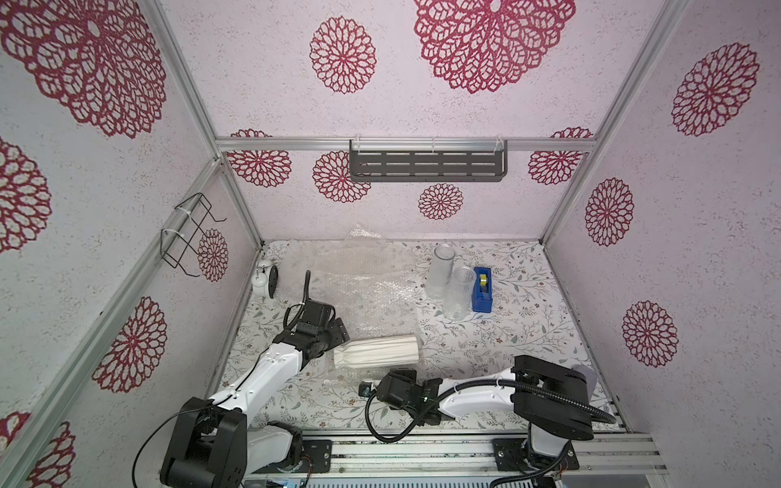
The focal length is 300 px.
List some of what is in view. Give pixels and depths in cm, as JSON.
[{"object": "blue tape dispenser", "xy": [482, 299], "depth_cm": 98.1}]
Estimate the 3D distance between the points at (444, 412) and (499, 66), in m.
0.864
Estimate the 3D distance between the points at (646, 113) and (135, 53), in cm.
124.7
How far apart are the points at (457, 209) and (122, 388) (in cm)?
110.1
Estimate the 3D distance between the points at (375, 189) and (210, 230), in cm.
56.4
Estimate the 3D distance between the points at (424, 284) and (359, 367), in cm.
38.3
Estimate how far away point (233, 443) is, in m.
0.410
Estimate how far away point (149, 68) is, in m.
0.707
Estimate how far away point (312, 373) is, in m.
0.894
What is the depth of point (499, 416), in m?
0.820
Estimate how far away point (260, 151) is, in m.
0.981
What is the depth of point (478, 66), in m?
0.800
